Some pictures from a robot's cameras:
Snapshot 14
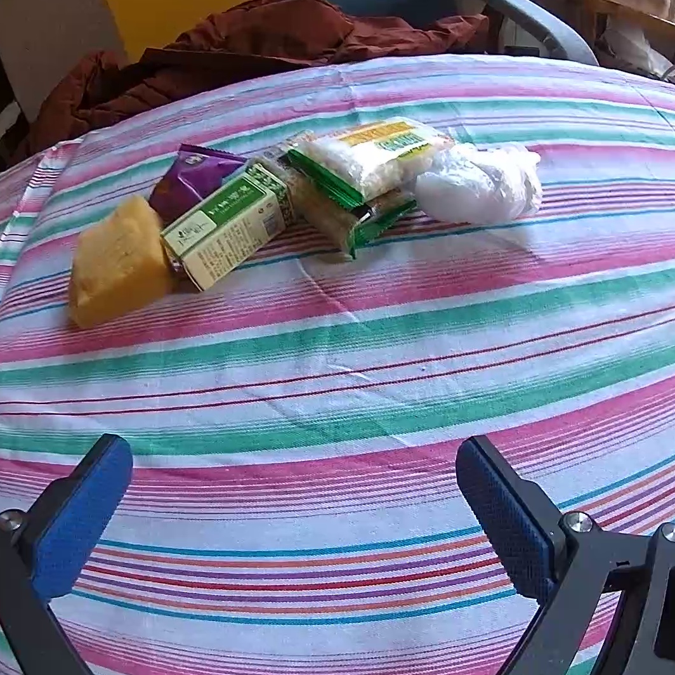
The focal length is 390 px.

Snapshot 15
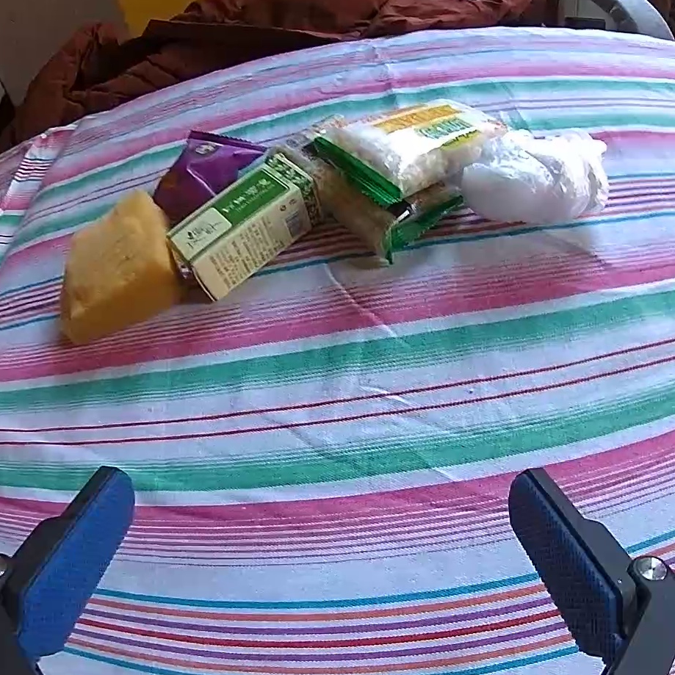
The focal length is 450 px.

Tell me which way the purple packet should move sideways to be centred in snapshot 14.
right
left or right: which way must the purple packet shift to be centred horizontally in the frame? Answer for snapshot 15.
right
